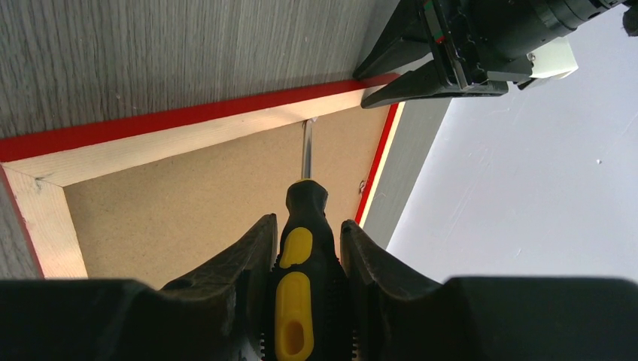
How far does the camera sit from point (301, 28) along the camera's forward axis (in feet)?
0.705

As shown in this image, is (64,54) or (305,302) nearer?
(305,302)

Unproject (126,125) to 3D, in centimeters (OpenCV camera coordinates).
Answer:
(-9.0, -2.8, 15.4)

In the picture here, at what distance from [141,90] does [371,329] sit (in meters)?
0.148

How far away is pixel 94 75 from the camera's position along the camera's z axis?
13.8 centimetres

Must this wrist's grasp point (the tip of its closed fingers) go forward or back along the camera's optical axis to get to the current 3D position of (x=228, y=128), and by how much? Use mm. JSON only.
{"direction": "forward", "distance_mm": 51}

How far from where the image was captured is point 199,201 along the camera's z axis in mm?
216

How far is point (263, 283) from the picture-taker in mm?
112

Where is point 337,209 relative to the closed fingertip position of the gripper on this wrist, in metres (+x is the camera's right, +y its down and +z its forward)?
(0.030, 0.012, 0.250)

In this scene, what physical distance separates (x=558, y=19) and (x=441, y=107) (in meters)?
0.342

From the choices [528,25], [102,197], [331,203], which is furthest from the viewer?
[331,203]

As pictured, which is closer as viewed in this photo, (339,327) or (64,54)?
(339,327)

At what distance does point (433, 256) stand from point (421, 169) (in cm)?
19.4

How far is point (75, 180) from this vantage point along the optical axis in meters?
0.148

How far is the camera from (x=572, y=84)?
468 millimetres

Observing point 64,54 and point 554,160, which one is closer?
point 64,54

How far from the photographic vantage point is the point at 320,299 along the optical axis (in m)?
0.103

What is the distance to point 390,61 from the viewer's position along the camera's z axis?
27.0 cm

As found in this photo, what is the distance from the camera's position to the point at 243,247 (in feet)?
0.338

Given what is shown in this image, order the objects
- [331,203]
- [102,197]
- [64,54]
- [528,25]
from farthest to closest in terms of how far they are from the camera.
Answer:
1. [331,203]
2. [528,25]
3. [102,197]
4. [64,54]

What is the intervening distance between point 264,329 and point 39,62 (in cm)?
12.9

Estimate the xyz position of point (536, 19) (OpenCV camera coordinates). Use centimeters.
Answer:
(13.2, -9.9, 19.3)

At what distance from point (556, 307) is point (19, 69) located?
0.551 feet

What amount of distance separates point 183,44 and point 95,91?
1.83 inches

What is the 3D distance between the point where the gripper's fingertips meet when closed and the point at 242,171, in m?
0.102

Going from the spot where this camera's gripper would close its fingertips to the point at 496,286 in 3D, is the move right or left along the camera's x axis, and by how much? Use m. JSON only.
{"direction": "right", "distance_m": 0.022}

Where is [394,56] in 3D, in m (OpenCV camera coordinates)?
(0.065, -0.104, 0.264)
